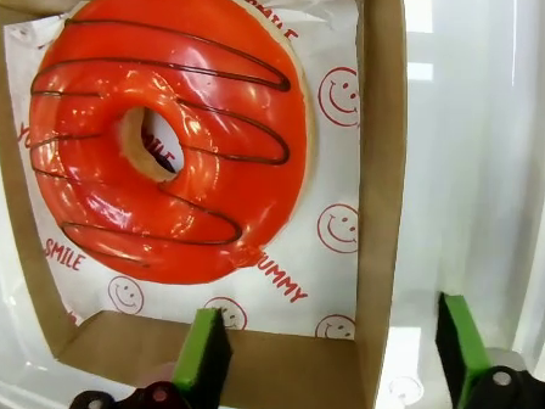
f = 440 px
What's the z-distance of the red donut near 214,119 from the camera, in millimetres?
110
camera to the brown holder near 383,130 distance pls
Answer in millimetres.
112
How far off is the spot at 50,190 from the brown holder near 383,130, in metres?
0.104
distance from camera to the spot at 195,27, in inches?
4.2
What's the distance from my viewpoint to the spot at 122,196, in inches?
5.0
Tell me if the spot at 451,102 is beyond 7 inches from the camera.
no
